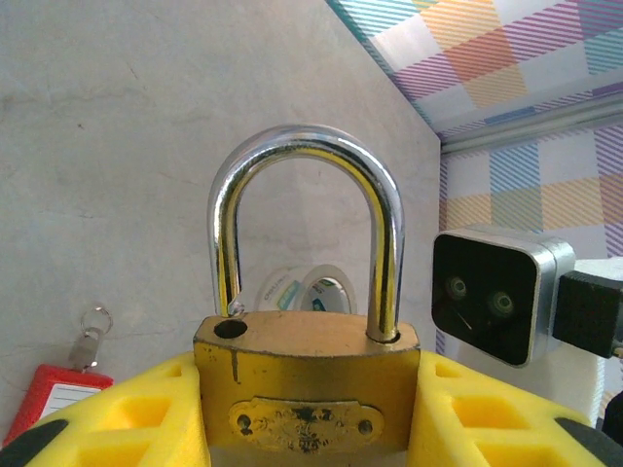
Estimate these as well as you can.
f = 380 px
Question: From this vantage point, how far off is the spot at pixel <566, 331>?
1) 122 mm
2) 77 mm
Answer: 1

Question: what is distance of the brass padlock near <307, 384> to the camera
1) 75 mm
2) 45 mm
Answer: 1

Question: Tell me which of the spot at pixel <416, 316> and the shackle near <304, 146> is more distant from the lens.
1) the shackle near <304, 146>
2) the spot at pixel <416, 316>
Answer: 2

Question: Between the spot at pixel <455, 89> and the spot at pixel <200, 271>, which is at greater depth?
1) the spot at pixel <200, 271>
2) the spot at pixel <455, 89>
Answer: 2

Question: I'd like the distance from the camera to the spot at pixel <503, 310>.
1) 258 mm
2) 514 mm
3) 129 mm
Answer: 3

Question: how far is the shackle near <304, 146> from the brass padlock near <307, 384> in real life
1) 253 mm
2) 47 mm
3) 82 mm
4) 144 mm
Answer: 2

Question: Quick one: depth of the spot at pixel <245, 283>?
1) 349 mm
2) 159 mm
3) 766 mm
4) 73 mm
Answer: 1

